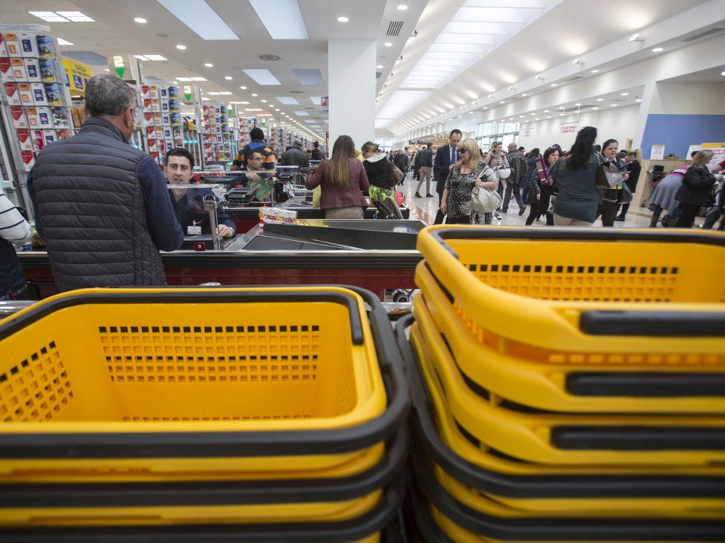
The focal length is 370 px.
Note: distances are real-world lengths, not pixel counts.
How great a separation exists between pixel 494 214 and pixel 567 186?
4.84 metres

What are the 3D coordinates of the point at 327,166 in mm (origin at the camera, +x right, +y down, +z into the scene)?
(-390, -1151, 4064)

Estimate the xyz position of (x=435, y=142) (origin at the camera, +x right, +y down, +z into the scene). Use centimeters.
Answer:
(852, -1524, 4428)

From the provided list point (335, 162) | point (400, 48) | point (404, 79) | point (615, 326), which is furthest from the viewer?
point (404, 79)

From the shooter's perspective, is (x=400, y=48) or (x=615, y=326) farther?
(x=400, y=48)

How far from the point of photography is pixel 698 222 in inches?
392

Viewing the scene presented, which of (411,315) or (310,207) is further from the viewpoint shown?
(310,207)

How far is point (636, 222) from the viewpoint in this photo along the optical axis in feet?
33.7

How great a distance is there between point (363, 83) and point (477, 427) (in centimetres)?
917

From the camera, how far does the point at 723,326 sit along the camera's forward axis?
50 centimetres

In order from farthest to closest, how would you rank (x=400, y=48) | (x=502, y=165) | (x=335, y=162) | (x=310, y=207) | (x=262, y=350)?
1. (x=400, y=48)
2. (x=502, y=165)
3. (x=310, y=207)
4. (x=335, y=162)
5. (x=262, y=350)

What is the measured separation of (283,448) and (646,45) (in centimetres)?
1464

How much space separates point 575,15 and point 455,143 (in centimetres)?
764

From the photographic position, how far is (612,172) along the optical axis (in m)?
4.91

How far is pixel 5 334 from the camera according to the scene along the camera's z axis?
0.74 m

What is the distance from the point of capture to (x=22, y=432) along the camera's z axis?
0.46m

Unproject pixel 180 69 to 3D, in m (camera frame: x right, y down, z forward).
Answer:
(-7.45, -8.24, 14.82)

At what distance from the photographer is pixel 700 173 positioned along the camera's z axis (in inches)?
278

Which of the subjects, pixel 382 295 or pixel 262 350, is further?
pixel 382 295

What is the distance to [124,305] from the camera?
37.6 inches

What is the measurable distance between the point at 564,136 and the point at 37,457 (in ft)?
73.7

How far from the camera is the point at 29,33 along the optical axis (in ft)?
13.6

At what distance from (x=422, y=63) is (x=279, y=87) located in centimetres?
848
